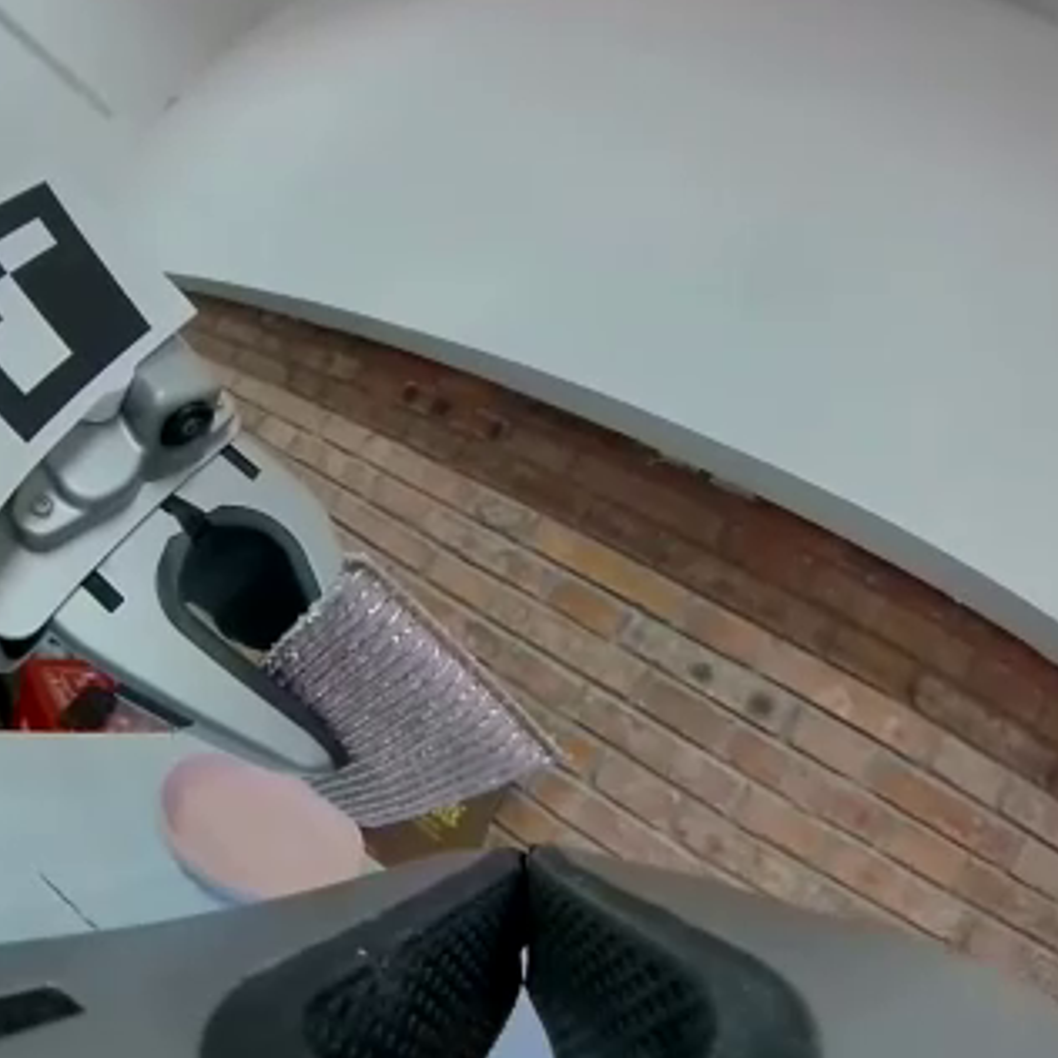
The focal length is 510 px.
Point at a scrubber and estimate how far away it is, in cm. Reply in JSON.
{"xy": [406, 694], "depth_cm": 14.7}
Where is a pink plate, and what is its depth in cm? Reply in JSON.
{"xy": [262, 818], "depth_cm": 55.3}
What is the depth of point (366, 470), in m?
0.845
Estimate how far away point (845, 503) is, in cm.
49.0
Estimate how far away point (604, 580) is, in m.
0.684
